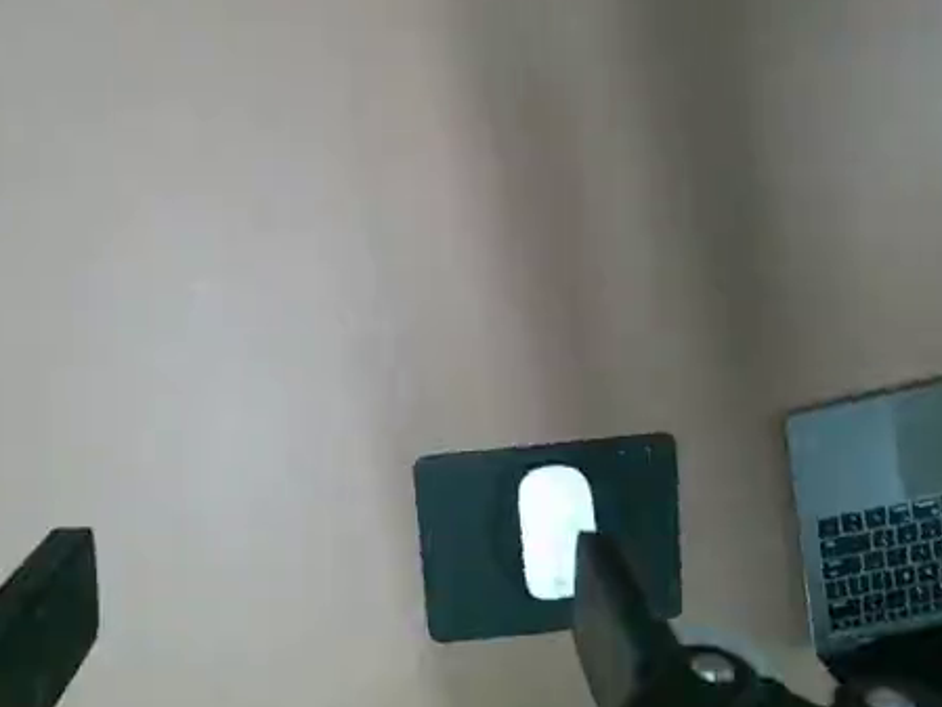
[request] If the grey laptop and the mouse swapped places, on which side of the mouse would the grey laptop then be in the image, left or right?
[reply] left
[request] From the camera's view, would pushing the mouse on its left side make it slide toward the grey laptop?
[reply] yes
